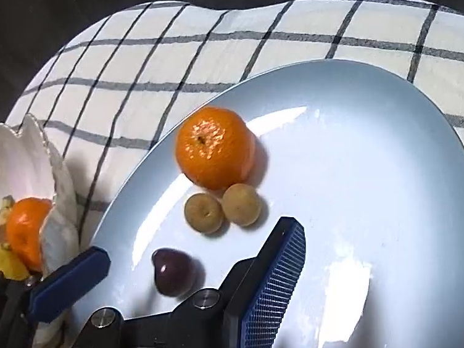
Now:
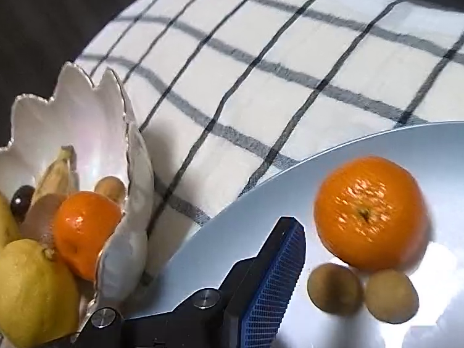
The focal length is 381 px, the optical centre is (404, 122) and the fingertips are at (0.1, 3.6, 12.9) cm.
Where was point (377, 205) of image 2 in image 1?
[211, 131]
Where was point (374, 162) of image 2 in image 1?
[206, 108]
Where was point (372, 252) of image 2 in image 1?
[215, 167]
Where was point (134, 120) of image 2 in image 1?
[54, 150]
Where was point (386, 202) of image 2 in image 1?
[215, 128]
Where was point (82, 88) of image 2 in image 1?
[10, 137]
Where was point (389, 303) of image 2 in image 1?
[236, 203]
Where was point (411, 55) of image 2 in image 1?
[239, 44]
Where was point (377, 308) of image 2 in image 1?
[232, 213]
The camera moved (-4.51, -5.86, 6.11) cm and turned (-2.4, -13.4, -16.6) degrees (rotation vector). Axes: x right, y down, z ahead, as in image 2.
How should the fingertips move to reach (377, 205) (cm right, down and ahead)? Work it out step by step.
Match in image 1: (211, 131)
Lens distortion: noticeable, but triangulation still works here
Corrected for the turn = (211, 131) rotated by (2.4, 13.4, 16.6) degrees = (318, 76)
Shift in y = 76 - 205 = -129 px
Pixels from centre = 76 - 122 = -46 px
Depth = (focal length * move down - pixels from centre * move ahead) / shift = (381 * (-5.86) - (-46) * 6.11) / (-129) = (-2232.66 - (-281.06)) / (-129) = -1951.6 / (-129) = 15.1 cm
Right of the camera = (x - centre x) * depth / focal length = (377 - 404) * 15.1 / 381 = -1.1 cm
Down from the camera = (y - centre y) * depth / focal length = (205 - 122) * 15.1 / 381 = 3.3 cm
From the fingertips = (right, down, depth) - fingertips = (-1.1, 3.3, 15.1) - (0.1, 3.6, 12.9) = (-1.2, -0.3, 2.2) cm
Between the fingers? no
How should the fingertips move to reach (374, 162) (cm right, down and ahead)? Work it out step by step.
Match in image 1: (206, 108)
Lens distortion: too large to triangulate
Depth by eye ~ 15.6 cm
Right of the camera = (x - centre x) * depth / focal length = (374 - 404) * 15.6 / 381 = -1.2 cm
Down from the camera = (y - centre y) * depth / focal length = (162 - 122) * 15.6 / 381 = 1.6 cm
From the fingertips = (right, down, depth) - fingertips = (-1.2, 1.6, 15.6) - (0.1, 3.6, 12.9) = (-1.3, -2.0, 2.7) cm
Between the fingers? no
